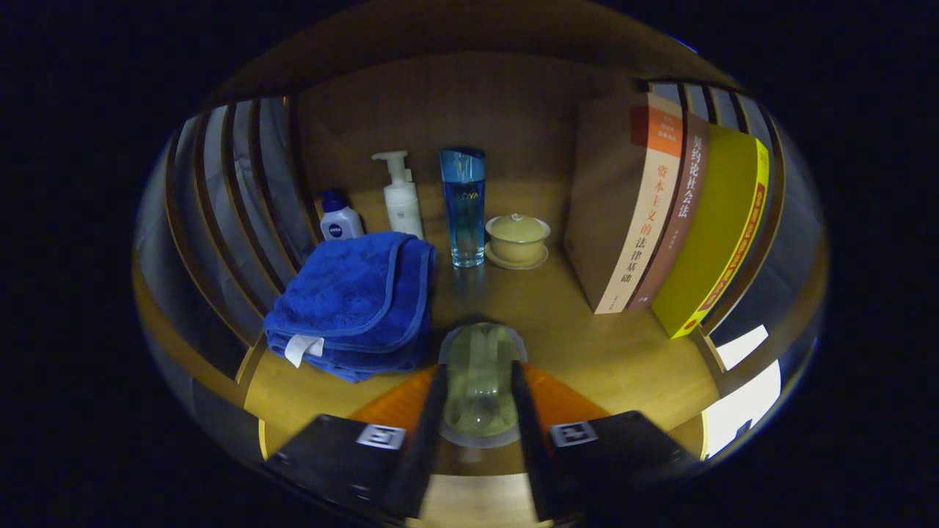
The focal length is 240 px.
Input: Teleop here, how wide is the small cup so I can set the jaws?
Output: 3.1 inches
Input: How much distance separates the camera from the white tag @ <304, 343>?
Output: 6.6 inches
